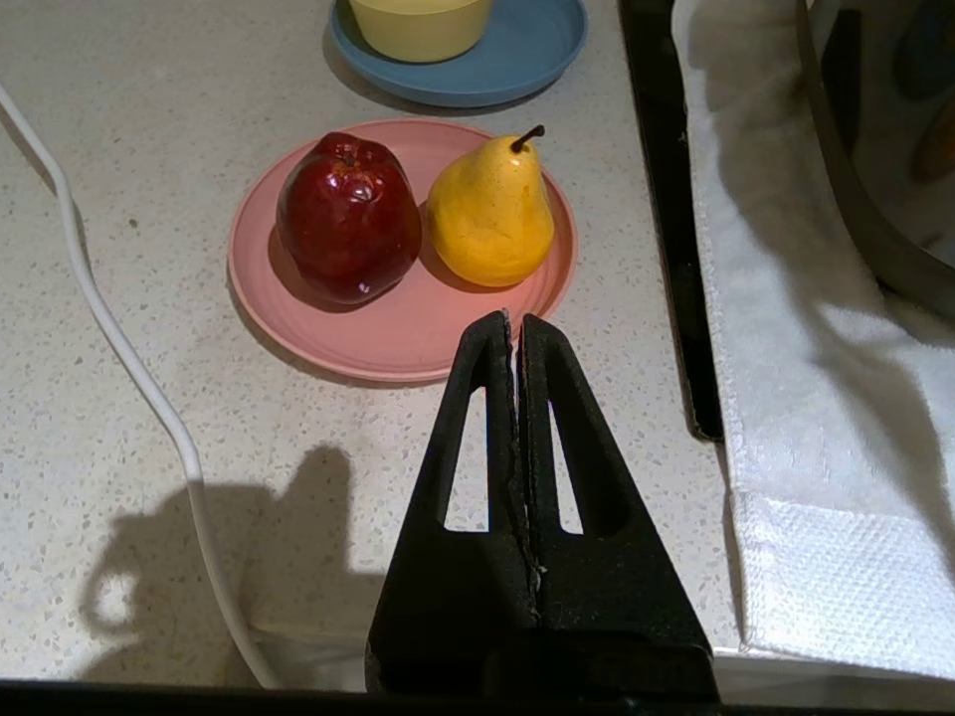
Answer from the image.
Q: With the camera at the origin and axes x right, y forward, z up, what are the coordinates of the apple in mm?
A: (-43, 310, 64)
